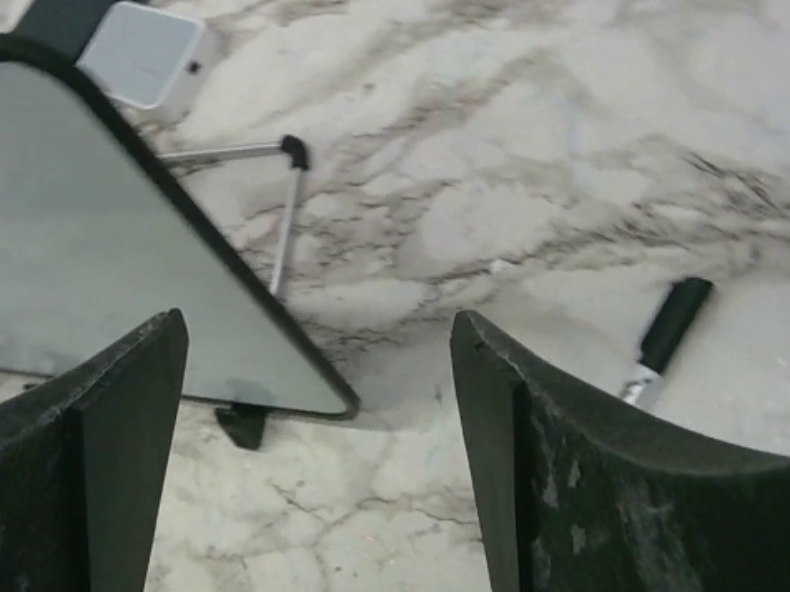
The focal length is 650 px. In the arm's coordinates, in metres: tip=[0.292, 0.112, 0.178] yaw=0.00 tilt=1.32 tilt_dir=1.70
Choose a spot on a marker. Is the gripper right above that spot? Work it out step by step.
Marker: at (689, 295)
Going straight down, the gripper lands at: (501, 422)
Error right in the picture ≈ 0.083 m
Error up in the picture ≈ 0.041 m
Picture right, in the arm's axes = (cos(yaw), sin(yaw)) = (cos(0.00), sin(0.00)) = (1.000, 0.000)
Picture up, in the arm's axes = (-sin(yaw), cos(yaw)) = (0.000, 1.000)
Move = error right · picture right + error up · picture up = 0.083 · (1.000, 0.000) + 0.041 · (0.000, 1.000) = (0.083, 0.041) m
New position = tip + move = (0.292, 0.112) + (0.083, 0.041) = (0.375, 0.153) m
Length of the move = √(0.083² + 0.041²) = 0.093 m
Lined up (within 0.02 m)? 0.093 ≥ 0.02, so no
